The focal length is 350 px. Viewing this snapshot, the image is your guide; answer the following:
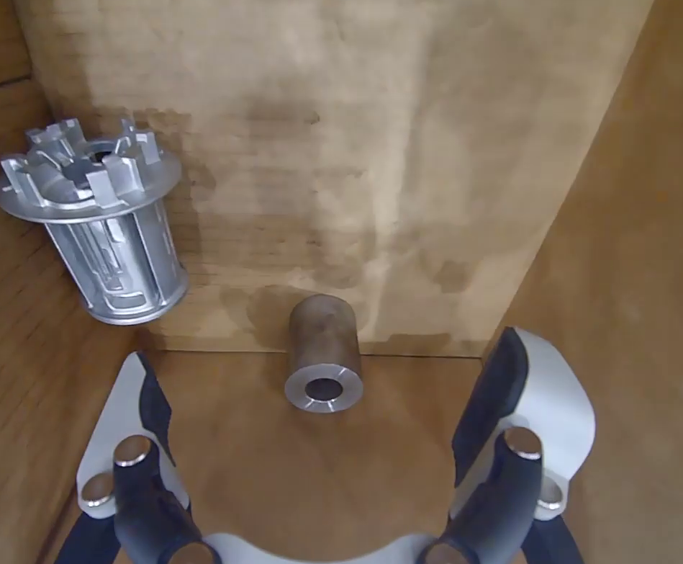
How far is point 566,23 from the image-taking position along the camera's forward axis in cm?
14.7

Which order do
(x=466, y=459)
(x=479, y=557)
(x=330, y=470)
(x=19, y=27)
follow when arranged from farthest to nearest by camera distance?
(x=330, y=470), (x=19, y=27), (x=466, y=459), (x=479, y=557)

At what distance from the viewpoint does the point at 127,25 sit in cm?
13.8

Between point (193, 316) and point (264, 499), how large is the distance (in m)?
0.124

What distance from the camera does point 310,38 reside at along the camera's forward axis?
0.146 m

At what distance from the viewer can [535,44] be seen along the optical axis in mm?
151

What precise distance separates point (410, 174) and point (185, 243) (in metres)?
0.129

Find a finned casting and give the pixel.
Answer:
(94, 225)

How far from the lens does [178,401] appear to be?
8.77 inches

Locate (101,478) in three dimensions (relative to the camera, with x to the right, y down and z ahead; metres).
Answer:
(-0.057, 0.047, 0.076)

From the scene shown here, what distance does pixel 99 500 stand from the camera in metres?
0.072

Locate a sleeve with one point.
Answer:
(325,387)

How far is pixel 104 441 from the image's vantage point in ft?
0.275

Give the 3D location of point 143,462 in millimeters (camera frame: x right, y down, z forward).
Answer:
(-47, 43, 76)

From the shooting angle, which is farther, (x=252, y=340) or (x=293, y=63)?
(x=252, y=340)

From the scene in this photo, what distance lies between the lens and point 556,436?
80mm

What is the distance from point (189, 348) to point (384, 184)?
178 mm

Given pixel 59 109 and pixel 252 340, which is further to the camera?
pixel 252 340

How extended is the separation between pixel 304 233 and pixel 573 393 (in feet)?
0.491
